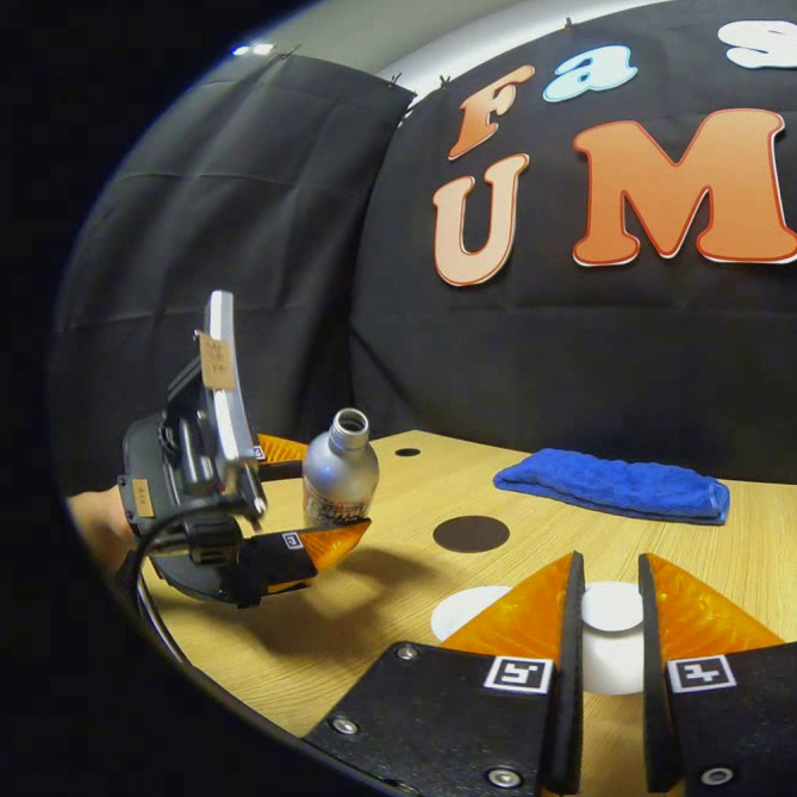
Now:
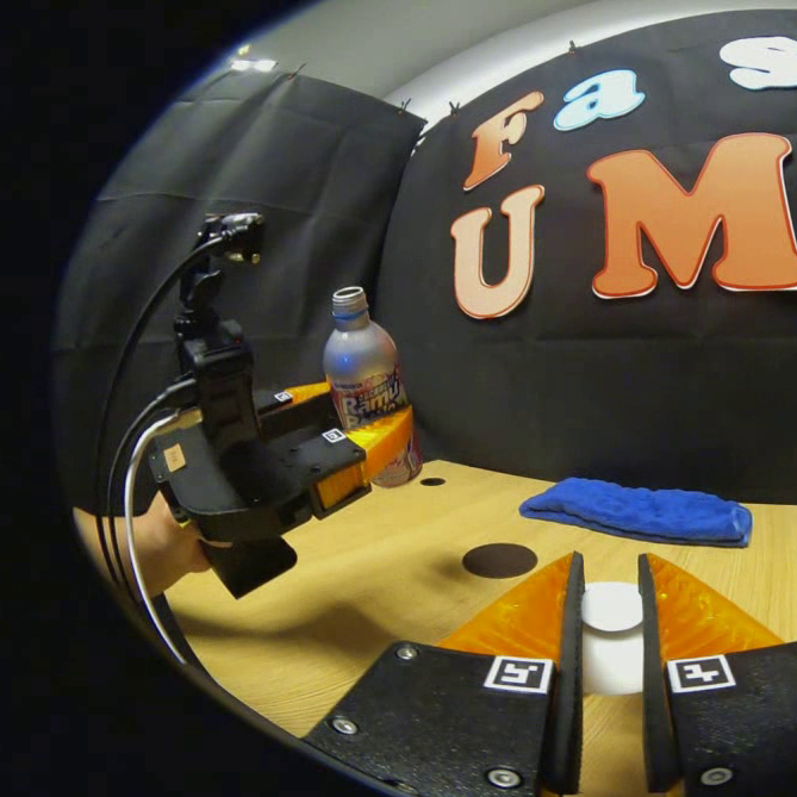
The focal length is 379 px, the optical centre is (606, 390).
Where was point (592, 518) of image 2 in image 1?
[567, 491]
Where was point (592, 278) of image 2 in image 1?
[573, 245]
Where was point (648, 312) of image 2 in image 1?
[630, 281]
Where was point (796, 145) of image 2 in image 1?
[789, 122]
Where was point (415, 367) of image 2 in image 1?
[392, 335]
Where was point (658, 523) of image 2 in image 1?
[633, 497]
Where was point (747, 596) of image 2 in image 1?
[723, 577]
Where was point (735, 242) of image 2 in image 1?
[721, 213]
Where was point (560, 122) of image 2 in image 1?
[550, 93]
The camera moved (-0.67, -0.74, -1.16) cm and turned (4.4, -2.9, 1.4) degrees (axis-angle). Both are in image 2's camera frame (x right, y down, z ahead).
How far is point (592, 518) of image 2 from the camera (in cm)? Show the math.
Same point in image 1: (567, 491)
Lens distortion: too large to triangulate
Depth ~ 50.6 cm
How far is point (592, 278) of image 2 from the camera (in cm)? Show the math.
Same point in image 1: (573, 245)
Lens distortion: too large to triangulate
Depth ~ 61.5 cm
